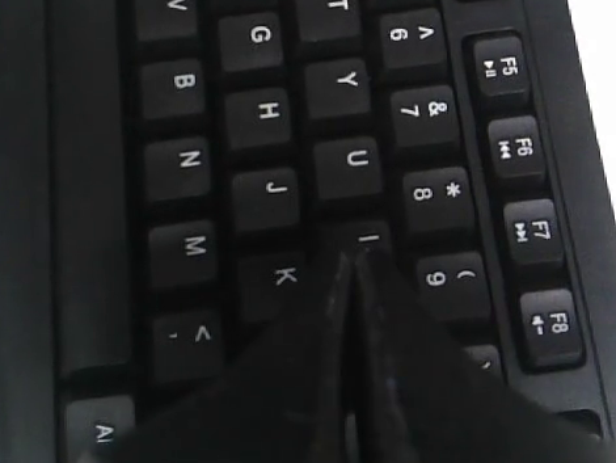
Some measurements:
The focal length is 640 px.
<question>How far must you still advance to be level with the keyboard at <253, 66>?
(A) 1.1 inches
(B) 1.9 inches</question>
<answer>(B)</answer>
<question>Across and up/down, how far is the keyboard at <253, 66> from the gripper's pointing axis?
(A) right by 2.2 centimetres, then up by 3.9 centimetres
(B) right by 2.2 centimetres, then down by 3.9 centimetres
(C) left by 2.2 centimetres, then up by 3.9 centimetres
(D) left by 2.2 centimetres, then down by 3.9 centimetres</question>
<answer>(C)</answer>
